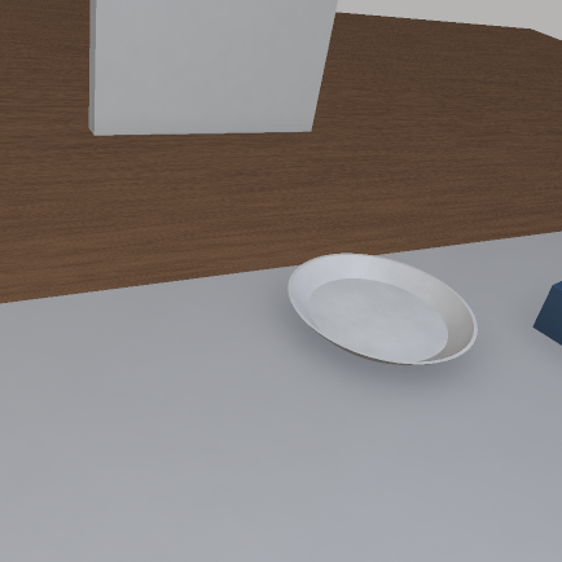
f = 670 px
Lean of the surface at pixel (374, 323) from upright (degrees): 90 degrees
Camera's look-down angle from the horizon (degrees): 31 degrees
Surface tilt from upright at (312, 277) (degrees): 50 degrees
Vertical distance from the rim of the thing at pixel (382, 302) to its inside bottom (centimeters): 1.3 cm
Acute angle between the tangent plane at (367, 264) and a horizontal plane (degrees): 41 degrees
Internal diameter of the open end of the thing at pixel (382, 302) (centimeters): 14.0 cm
